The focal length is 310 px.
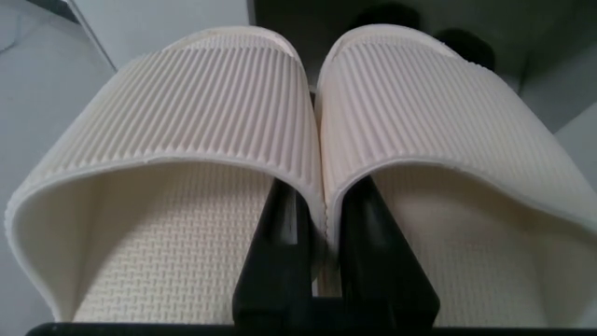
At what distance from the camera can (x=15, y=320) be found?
2.087ft

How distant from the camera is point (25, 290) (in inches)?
25.08

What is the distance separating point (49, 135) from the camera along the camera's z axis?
2.943ft

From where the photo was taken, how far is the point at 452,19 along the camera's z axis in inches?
17.45

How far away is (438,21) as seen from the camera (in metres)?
0.45
